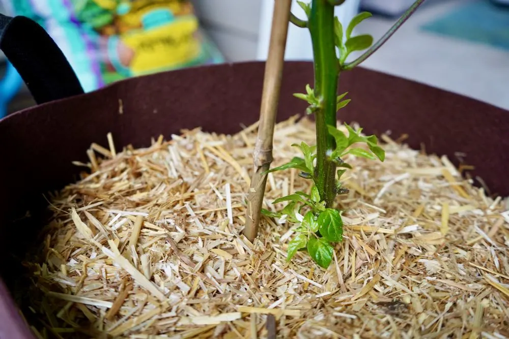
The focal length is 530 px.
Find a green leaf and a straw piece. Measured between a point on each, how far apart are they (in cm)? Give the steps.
Green leaf: pixel (291, 165), depth ≈ 35.7 cm
Straw piece: pixel (81, 300), depth ≈ 35.7 cm
Offset in the image plane ≈ 16.8 cm
Depth offset = 35.7 - 35.7 = 0.0 cm
Distance = √(offset in the image plane² + depth offset²) = √(16.8² + 0.0²) = 16.8 cm
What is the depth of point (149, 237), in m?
0.402
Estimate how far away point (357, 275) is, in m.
0.387
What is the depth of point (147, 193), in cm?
44.5
